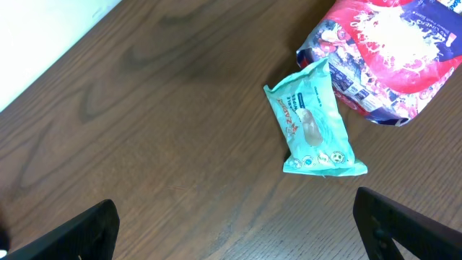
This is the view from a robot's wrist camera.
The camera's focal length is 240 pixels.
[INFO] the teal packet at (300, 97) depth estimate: 25.2 cm
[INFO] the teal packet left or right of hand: right
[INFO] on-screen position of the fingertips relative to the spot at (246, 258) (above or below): above
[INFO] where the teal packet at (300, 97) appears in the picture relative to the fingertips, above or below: above
